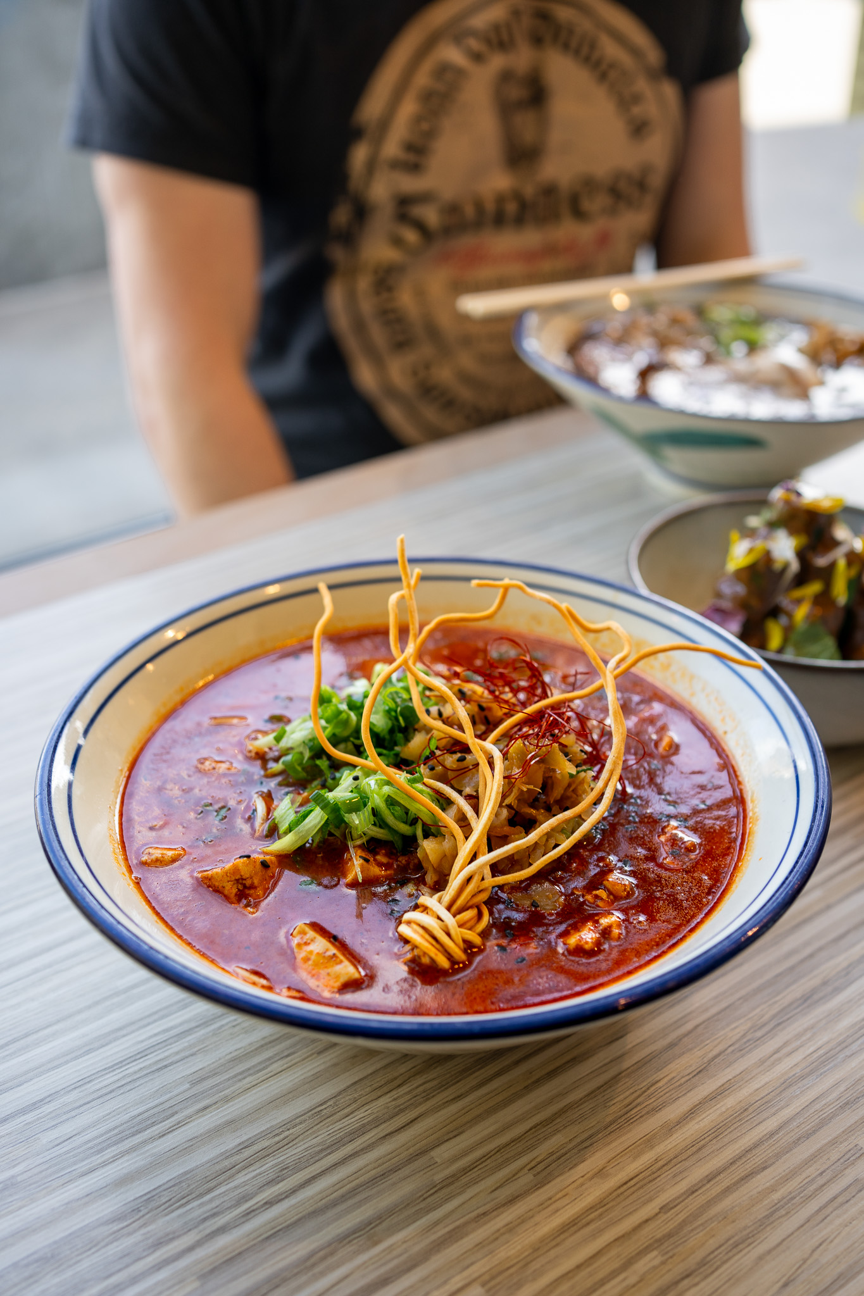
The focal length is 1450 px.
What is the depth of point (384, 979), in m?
0.373
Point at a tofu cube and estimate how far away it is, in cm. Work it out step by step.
Location: (242, 880)
Edge pixels: (204, 883), (279, 876)
Span in the image = sqrt((279 - 204)^2 + (883 - 876)^2) = 75 px
Real span ≈ 2.1 cm
Distance = focal length * real span / span in the image = 1450 * 2.1 / 75 = 40.6 cm
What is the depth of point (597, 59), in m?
0.854
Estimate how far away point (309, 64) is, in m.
0.780
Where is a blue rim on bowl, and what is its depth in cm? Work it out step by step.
Location: (404, 1025)
Edge pixels: (35, 812), (825, 831)
Span in the image = sqrt((825 - 35)^2 + (831 - 812)^2) = 790 px
Real span ≈ 19.4 cm
Distance = focal length * real span / span in the image = 1450 * 19.4 / 790 = 35.6 cm
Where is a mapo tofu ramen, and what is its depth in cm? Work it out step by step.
Location: (402, 860)
Edge pixels: (122, 819), (744, 824)
Span in the image = sqrt((744 - 122)^2 + (824 - 819)^2) = 622 px
Real span ≈ 17.6 cm
Distance = focal length * real span / span in the image = 1450 * 17.6 / 622 = 41.0 cm
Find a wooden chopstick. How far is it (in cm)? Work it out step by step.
Location: (617, 285)
Edge pixels: (456, 309), (801, 259)
Span in the image = sqrt((801 - 456)^2 + (309 - 259)^2) = 349 px
Real span ≈ 18.3 cm
Distance = focal length * real span / span in the image = 1450 * 18.3 / 349 = 76.0 cm
